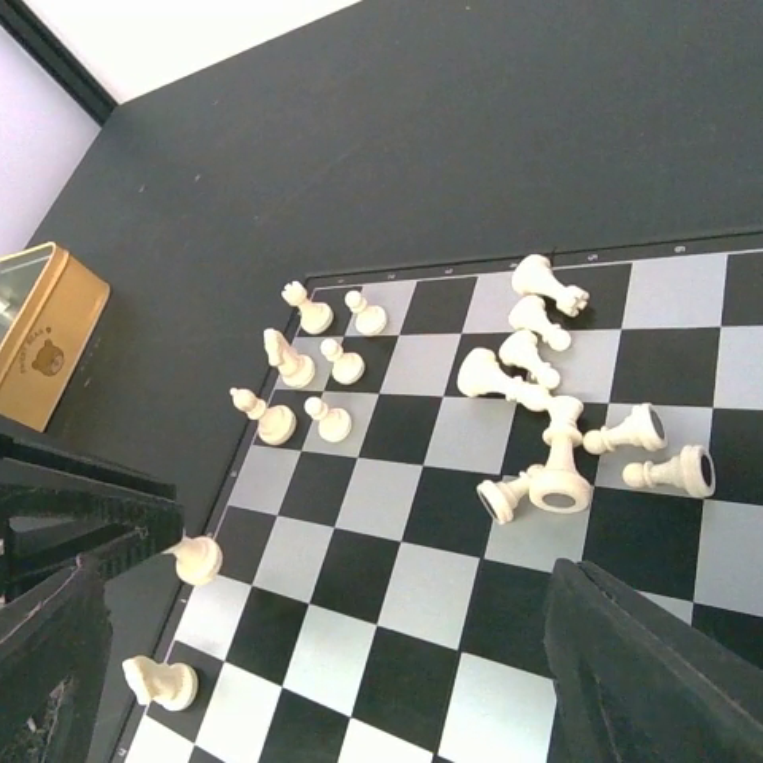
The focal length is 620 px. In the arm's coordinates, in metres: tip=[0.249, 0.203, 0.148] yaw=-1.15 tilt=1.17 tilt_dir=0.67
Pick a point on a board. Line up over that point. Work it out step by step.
Board: at (366, 628)
Going straight down, the gripper lands at: (547, 719)
Offset right in the picture ≈ -0.057 m
Offset up in the picture ≈ 0.034 m
Picture right, in the arm's axes = (cos(yaw), sin(yaw)) = (cos(-1.15), sin(-1.15)) = (0.408, -0.913)
Picture up, in the arm's axes = (-sin(yaw), cos(yaw)) = (0.913, 0.408)
Move = offset right · picture right + offset up · picture up = -0.057 · (0.408, -0.913) + 0.034 · (0.913, 0.408) = (0.008, 0.066) m
Goal = tip + move = (0.249, 0.203) + (0.008, 0.066) = (0.257, 0.269) m
Length of the move = √(0.008² + 0.066²) = 0.066 m
Lined up already (within 0.02 m)? 0.066 ≥ 0.02, so no
